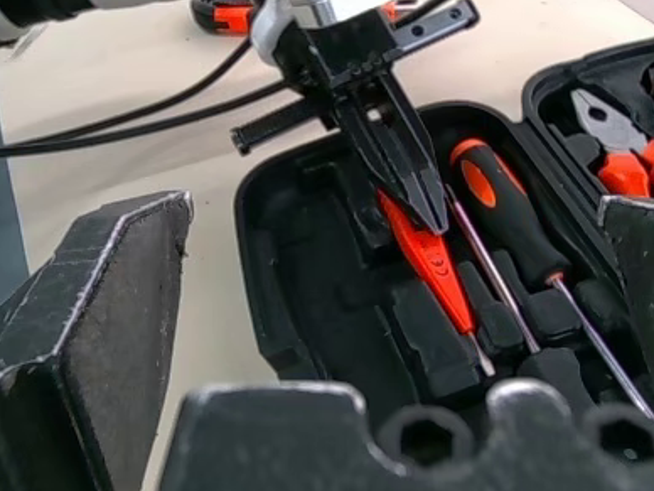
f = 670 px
Q1. What's the camera's distance to the utility knife @ (223, 9) (m)? Digits only.
A1. 0.432

Q2. How far off is pixel (44, 110) from whoever took this picture (m)? Digits only.
A2. 0.417

Q3. Check: pixel (354, 323) nearer than 0.71 m to camera?
A3. Yes

Q4. Give the depth of pixel (425, 341) relative to the camera. (in m) Digits only.
A4. 0.258

